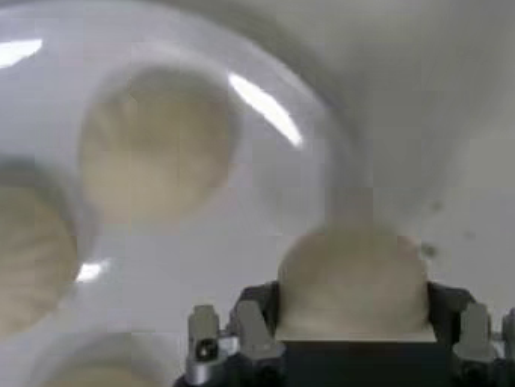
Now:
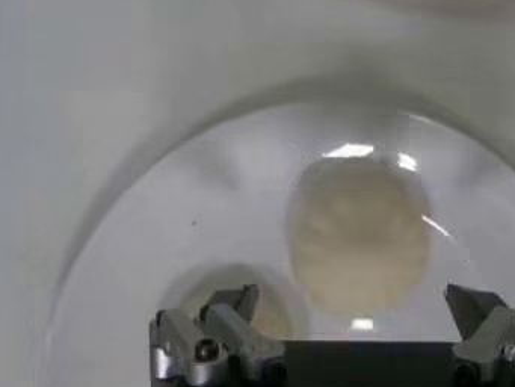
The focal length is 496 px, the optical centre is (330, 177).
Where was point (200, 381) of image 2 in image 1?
on the gripper
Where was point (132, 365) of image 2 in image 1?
out of view
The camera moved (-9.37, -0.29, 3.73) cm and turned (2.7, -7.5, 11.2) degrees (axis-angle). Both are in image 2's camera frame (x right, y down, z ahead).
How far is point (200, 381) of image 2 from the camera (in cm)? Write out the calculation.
In image 1: it moves with the camera, so can't triangulate
Estimated depth ≈ 13.8 cm
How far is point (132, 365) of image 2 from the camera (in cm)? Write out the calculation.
In image 1: out of view, so can't triangulate
Estimated depth ≈ 27.4 cm
